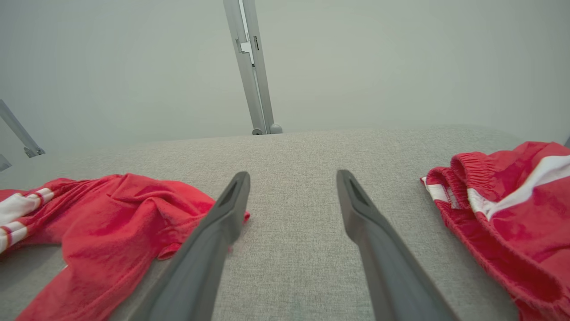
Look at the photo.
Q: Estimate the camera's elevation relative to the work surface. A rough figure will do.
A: 175 millimetres
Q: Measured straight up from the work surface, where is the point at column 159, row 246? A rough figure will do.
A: 21 millimetres
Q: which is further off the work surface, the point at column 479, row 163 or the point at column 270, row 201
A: the point at column 479, row 163
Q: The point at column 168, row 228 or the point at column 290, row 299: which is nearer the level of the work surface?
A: the point at column 290, row 299
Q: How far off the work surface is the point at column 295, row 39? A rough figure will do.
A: 122 millimetres
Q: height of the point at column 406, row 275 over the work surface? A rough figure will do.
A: 113 millimetres
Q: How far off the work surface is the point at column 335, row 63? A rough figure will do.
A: 51 millimetres
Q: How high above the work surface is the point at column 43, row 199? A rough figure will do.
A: 53 millimetres
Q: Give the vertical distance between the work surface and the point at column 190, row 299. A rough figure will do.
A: 118 millimetres
